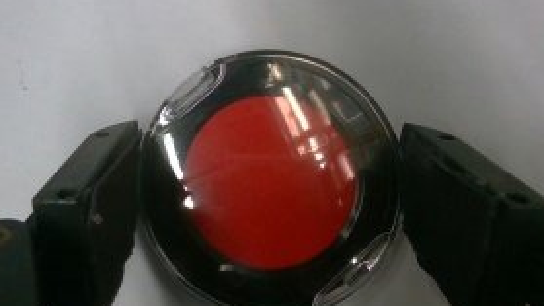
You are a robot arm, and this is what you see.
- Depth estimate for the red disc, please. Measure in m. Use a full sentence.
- From the viewpoint of this photo, the red disc is 0.086 m away.
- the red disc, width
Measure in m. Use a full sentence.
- The red disc is approximately 0.034 m in width.
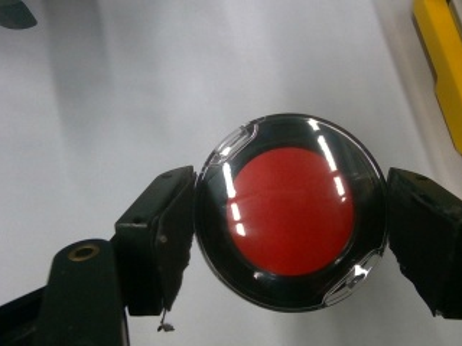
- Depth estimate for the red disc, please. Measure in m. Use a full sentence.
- From the viewpoint of this photo, the red disc is 0.084 m away.
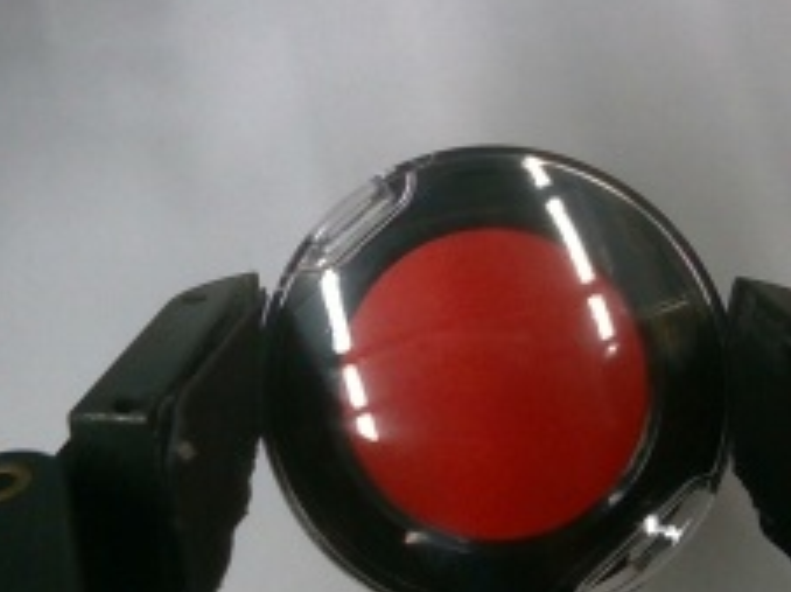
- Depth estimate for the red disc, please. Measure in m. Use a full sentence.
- From the viewpoint of this photo, the red disc is 0.084 m away.
